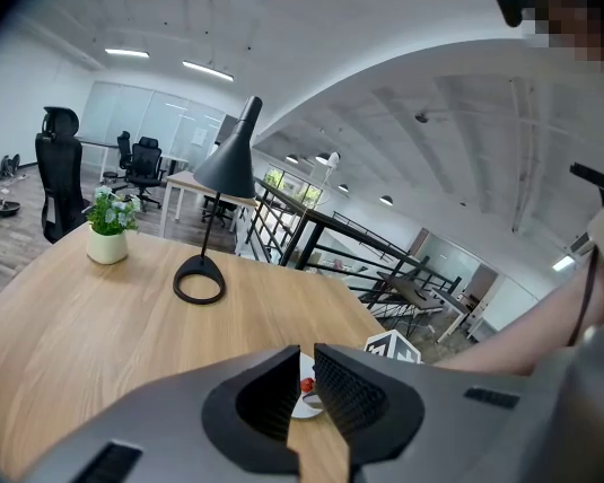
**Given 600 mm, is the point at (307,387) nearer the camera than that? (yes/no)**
yes

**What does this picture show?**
It shows a gripper above a wooden table with a desk lamp and a potted plant, in an open office with black chairs and railings.

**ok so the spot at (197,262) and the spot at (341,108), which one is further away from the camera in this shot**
the spot at (341,108)

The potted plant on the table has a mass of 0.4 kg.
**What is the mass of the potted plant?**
0.4 kg

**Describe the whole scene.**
A gripper with dark, ridged fingers is held over a light wooden table, with a white dish holding something red just beyond its fingertips. A dark desk lamp and a small potted plant stand on the table, and a person's arm reaches in from the right. Behind it is a bright office with black chairs, desks, dark railings and ceiling lights.

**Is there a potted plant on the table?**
Yes, there is.

